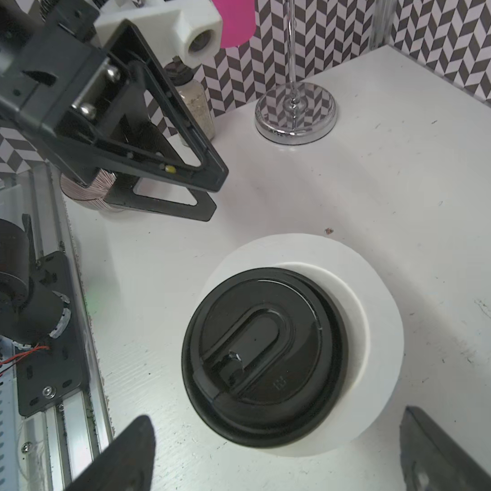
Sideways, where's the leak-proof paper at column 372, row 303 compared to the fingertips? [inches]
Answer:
Right by 3.0 inches.
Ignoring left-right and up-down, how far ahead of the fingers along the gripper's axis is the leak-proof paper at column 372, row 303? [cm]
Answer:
About 10.6 centimeters.
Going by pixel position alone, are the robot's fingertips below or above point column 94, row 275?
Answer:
Below.
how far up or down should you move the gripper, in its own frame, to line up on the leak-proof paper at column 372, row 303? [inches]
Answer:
Down by 1.1 inches.
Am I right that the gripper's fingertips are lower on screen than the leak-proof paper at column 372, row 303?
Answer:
Yes.
